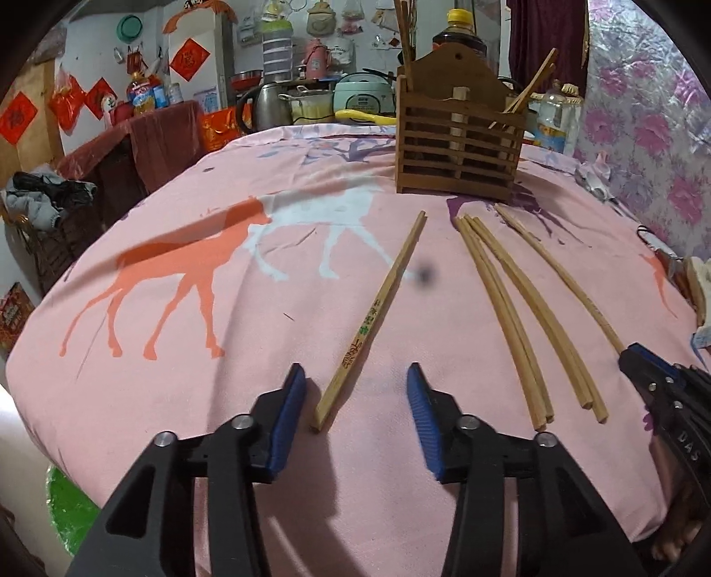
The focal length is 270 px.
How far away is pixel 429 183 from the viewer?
0.277 metres

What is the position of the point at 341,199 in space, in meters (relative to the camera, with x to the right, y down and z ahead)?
(-0.016, -0.104, 0.265)

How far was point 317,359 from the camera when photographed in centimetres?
13.3

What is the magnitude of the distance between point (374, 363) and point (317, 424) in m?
0.042

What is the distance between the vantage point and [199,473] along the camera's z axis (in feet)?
0.199

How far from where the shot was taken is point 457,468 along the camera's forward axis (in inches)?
2.40

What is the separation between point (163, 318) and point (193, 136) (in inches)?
81.86

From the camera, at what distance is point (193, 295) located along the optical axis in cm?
16.6

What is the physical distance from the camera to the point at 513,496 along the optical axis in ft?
0.254

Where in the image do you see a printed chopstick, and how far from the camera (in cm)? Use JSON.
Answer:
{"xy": [369, 324], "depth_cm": 15.0}

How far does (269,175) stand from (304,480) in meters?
0.356

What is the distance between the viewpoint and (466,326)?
0.149 meters

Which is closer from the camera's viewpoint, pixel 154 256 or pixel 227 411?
pixel 227 411

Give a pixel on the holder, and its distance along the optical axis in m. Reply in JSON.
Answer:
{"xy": [458, 133], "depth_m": 0.237}

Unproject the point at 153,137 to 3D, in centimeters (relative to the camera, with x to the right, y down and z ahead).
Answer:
(-120.1, -97.4, 105.5)

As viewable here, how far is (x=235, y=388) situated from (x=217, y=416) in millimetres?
17

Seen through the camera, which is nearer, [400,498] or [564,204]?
[400,498]

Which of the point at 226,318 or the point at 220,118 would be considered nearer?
the point at 226,318

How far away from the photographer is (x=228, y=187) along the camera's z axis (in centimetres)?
31.2
